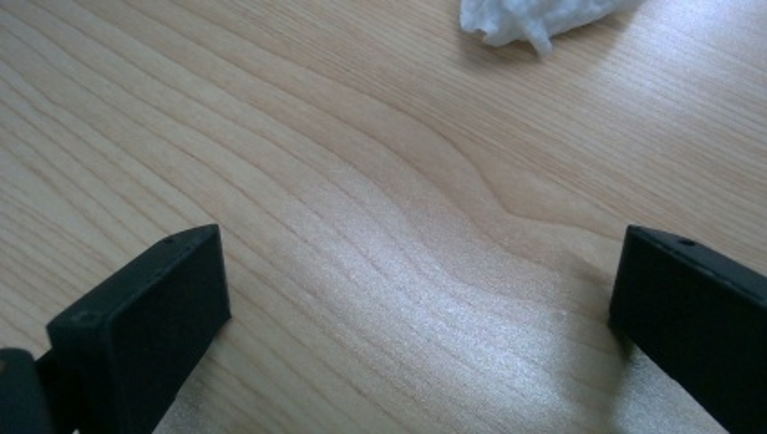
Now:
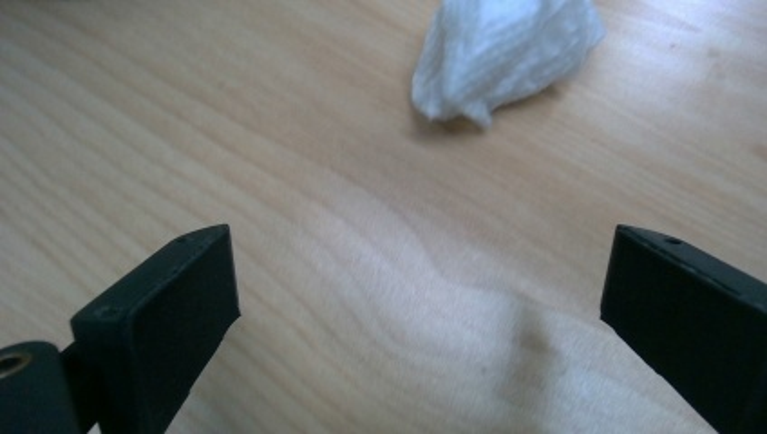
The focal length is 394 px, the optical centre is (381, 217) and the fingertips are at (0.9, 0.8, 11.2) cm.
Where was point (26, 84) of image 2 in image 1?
[27, 8]
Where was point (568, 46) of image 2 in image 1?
out of view
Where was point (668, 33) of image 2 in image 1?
out of view
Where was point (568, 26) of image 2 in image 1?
out of view
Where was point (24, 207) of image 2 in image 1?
[20, 131]
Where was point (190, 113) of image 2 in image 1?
[211, 39]
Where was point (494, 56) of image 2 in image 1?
out of view
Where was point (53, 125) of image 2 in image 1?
[56, 49]
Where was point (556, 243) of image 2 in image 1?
[633, 175]
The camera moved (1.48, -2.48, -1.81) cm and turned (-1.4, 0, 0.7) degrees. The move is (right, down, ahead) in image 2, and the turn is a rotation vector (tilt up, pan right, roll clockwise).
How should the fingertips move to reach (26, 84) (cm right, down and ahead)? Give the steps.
In image 1: (27, 8)
Lens distortion: small
Corrected for the turn = (27, 8) rotated by (1.4, 0, -0.7) degrees = (20, 0)
Shift in y = 0 − 84 = -84 px
Pixels from centre = 0 − 217 = -217 px
Depth = (focal length × move down − pixels from centre × move ahead) ÷ shift = (394 × (-2.48) − (-217) × (-1.81)) ÷ (-84) = (-977.12 − 392.77) ÷ (-84) = -1369.89 ÷ (-84) = 16.3 cm
Right of the camera ≈ -14.9 cm
Down from the camera ≈ -5.6 cm
Offset = (right, down, depth) − fingertips = (-14.9, -5.6, 16.3) − (0.9, 0.8, 11.2) = (-15.8, -6.4, 5.1) cm
Between the fingers? no
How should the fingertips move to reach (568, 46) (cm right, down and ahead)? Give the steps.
In image 1: out of view, so can't triangulate
Depth ≈ 13.7 cm
Right of the camera = (x − centre x) × depth ÷ focal length = (568 − 381) × 13.7 ÷ 394 = 6.5 cm
Down from the camera = (y − centre y) × depth ÷ focal length = (46 − 217) × 13.7 ÷ 394 = -5.9 cm
Offset = (right, down, depth) − fingertips = (6.5, -5.9, 13.7) − (0.9, 0.8, 11.2) = (5.6, -6.7, 2.5) cm
Between the fingers? no
